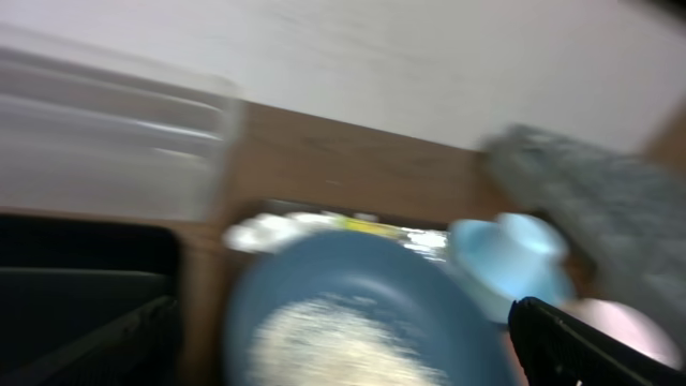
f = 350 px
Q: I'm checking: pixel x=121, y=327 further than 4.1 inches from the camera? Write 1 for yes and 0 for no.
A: 0
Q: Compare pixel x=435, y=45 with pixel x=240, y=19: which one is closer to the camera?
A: pixel x=240, y=19
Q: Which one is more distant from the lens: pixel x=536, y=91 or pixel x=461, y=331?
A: pixel x=536, y=91
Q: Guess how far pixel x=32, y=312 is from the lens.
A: 8.5 inches
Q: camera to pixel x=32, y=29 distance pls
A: 18.1 inches
